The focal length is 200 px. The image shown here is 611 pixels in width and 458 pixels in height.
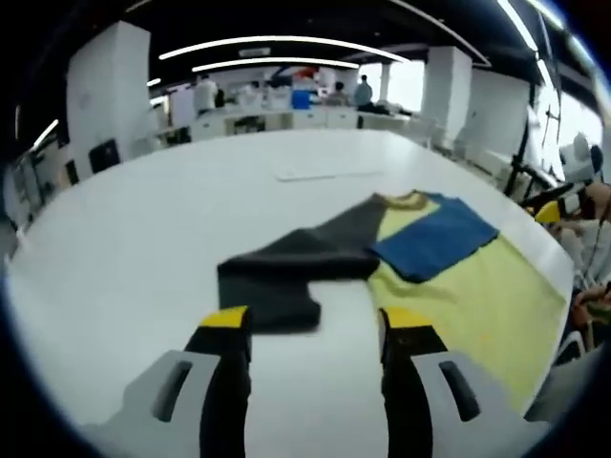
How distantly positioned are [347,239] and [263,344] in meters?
0.170

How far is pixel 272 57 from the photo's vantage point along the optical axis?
451.8 cm

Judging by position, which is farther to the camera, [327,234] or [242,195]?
[242,195]

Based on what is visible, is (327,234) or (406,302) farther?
(327,234)

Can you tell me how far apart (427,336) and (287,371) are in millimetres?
120

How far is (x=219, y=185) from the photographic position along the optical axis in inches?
16.08

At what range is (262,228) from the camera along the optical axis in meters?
0.291

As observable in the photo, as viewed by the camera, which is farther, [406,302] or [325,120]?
[325,120]

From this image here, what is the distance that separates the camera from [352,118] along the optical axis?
222.7 centimetres

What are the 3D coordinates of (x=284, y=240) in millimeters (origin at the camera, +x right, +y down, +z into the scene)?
(-34, 20, 245)

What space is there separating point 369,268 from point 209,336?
183 millimetres

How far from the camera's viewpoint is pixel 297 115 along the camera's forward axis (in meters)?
2.005

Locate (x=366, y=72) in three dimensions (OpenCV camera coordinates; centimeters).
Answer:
(163.2, -469.4, 480.1)

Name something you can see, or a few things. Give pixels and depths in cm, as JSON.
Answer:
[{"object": "dark grey sleeve", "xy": [287, 267], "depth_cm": 21.0}]

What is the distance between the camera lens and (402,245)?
0.254 metres

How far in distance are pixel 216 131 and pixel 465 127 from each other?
4491mm

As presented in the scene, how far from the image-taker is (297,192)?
0.384m

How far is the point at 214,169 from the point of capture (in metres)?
0.490
